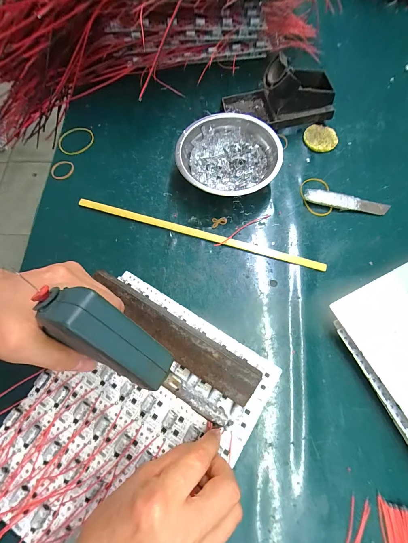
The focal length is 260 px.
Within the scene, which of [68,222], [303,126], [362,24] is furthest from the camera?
[362,24]

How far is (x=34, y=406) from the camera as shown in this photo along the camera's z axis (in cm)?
25.9

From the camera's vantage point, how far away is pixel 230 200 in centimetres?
33.9

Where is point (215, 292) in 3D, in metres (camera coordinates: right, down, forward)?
(0.013, 0.024, 0.299)

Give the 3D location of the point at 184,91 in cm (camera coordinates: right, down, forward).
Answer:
(-3.1, -28.7, 41.6)

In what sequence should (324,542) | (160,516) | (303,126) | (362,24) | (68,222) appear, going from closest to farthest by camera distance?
(160,516) → (324,542) → (68,222) → (303,126) → (362,24)

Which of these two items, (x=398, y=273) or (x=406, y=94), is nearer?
(x=398, y=273)

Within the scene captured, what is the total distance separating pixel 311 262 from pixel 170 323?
17.8cm

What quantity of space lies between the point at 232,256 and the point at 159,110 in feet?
0.867

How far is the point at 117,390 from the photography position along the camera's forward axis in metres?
0.264

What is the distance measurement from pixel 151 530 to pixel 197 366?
118mm

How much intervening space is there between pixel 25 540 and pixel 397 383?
1.158 feet

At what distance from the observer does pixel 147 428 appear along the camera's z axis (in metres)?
0.252

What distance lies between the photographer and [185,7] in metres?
0.339

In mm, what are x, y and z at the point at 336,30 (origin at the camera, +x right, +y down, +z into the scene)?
(226, -411, 446)

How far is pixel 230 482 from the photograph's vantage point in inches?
7.35

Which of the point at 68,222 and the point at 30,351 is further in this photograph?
the point at 68,222

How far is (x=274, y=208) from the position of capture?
34.0 centimetres

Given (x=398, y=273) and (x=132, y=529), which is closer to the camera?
(x=132, y=529)

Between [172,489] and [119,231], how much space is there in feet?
0.865

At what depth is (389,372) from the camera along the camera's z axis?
24.6 cm

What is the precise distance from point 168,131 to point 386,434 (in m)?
0.449

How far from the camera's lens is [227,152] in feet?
1.187
